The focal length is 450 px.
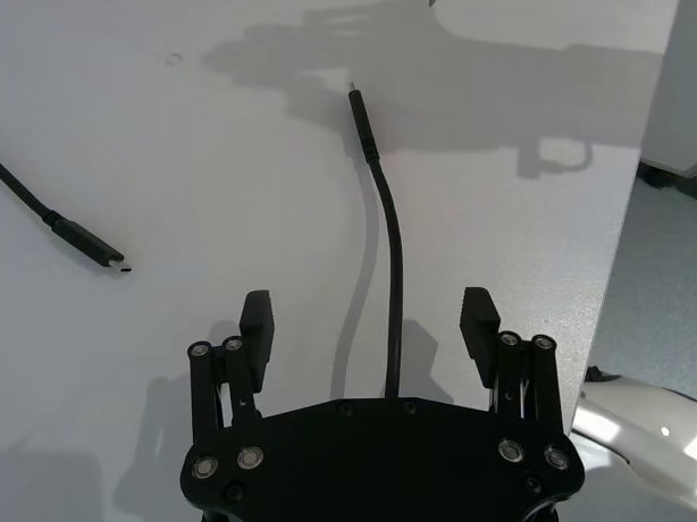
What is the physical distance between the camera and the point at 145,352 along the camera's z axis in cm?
16.8

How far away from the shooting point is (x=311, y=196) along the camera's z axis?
7.92 inches

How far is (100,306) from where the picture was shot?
17.2 centimetres

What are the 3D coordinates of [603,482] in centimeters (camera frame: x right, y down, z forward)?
(35.2, 30.7, 60.7)

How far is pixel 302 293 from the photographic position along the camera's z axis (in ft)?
0.603

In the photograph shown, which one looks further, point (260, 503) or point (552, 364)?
point (552, 364)

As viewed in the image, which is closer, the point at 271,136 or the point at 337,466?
the point at 337,466

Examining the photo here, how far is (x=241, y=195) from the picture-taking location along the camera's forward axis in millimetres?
196

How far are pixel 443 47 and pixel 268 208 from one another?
0.458 feet

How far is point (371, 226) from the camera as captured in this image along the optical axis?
200 millimetres

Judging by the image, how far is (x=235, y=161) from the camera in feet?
0.662

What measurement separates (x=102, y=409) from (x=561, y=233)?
20.8 cm

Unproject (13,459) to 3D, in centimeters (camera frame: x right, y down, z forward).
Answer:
(-11.5, 6.8, 15.2)

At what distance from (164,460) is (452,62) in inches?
9.17

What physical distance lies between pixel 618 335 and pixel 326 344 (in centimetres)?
129.4

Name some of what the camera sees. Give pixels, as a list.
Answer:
- data cable (393, 249)

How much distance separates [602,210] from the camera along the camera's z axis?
0.714 feet
